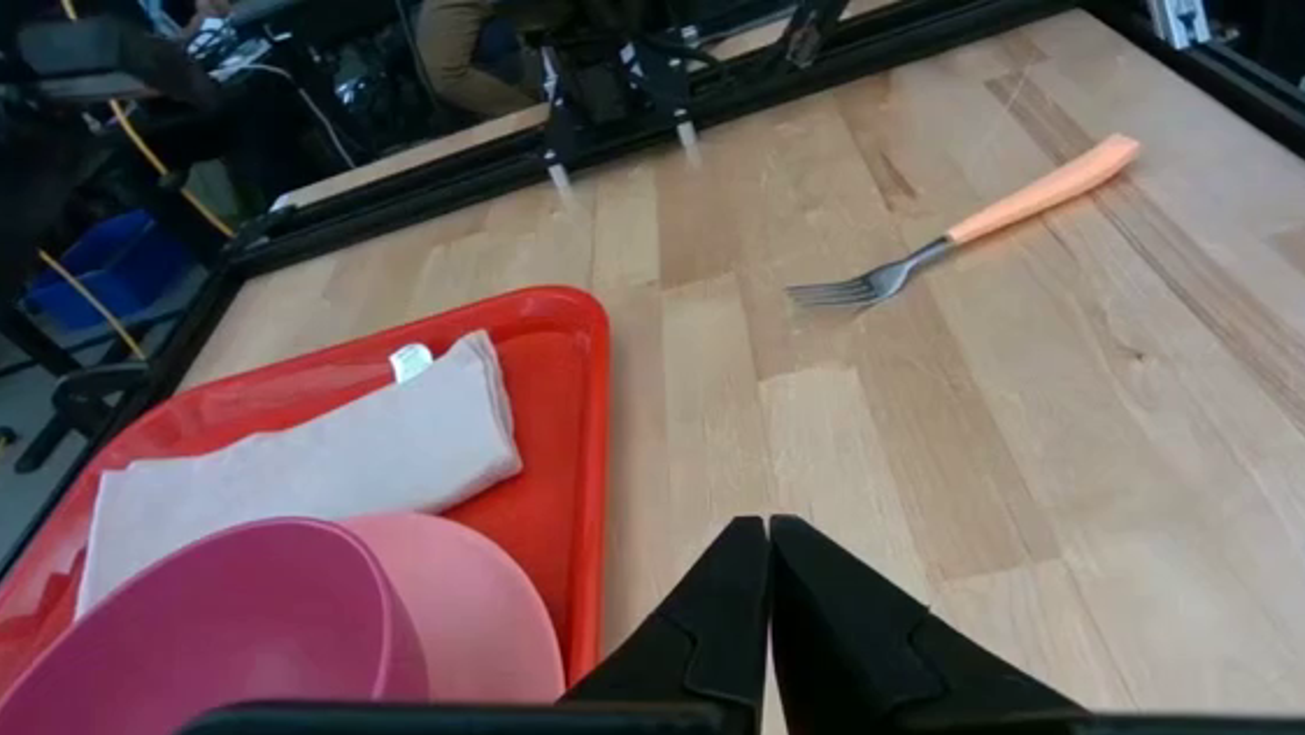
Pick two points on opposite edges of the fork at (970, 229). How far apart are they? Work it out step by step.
True size ≈ 19.1 cm
Edges: (809, 306), (1137, 151)
Apparent size = √((1137 − 809)² + (306 − 151)²) = 363 px
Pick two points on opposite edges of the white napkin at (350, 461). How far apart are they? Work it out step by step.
True size ≈ 24.9 cm
Edges: (87, 562), (509, 401)
Apparent size = √((509 − 87)² + (562 − 401)²) = 452 px
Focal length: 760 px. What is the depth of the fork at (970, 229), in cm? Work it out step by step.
Depth = focal length × true size ÷ apparent size = 760 × 19.1 ÷ 363 = 40.0 cm
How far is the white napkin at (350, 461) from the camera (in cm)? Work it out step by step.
Depth = focal length × true size ÷ apparent size = 760 × 24.9 ÷ 452 = 41.9 cm
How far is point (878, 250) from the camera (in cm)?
41.9
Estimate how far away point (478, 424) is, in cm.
38.8
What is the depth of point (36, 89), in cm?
28.6
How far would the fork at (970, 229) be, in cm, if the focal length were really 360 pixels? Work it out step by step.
Depth = focal length × true size ÷ apparent size = 360 × 19.1 ÷ 363 = 18.9 cm
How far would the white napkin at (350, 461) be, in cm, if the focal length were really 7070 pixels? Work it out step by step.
Depth = focal length × true size ÷ apparent size = 7070 × 24.9 ÷ 452 = 389.5 cm
